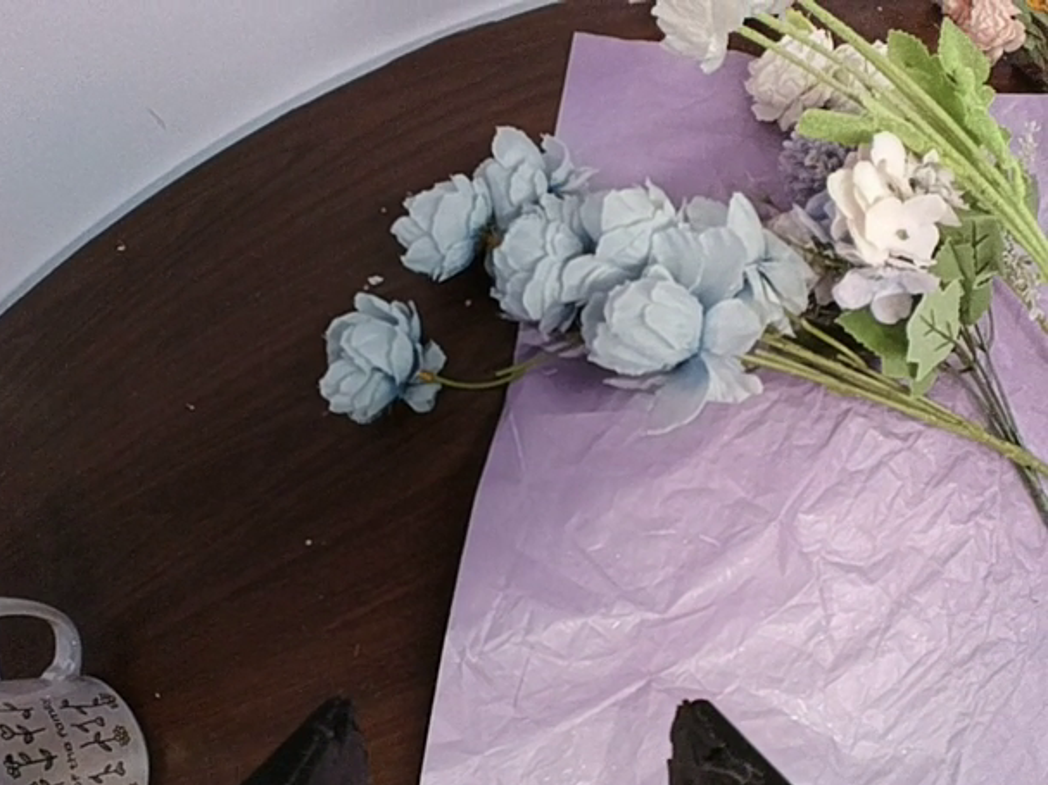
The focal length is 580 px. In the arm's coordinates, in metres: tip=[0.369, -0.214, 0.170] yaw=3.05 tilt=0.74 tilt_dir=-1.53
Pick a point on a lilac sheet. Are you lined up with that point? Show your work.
Lilac sheet: pixel (808, 561)
Going straight down, the gripper lands at: (555, 663)
Error right in the image ~ 0.115 m
Error up in the image ~ 0.038 m
Image right, in the arm's axes = (cos(yaw), sin(yaw)) = (cos(3.05), sin(3.05)) = (-0.996, 0.091)
Image up, in the arm's axes = (-sin(yaw), cos(yaw)) = (-0.091, -0.996)
Move = error right * image right + error up * image up = 0.115 * (-0.996, 0.091) + 0.038 * (-0.091, -0.996) = (-0.118, -0.027) m
Goal = tip + move = (0.369, -0.214) + (-0.118, -0.027) = (0.251, -0.241) m
Distance to move = sqrt((-0.118)**2 + (-0.027)**2) = 0.121 m
Lined up (within 0.02 m)? 0.121 >= 0.02, so no
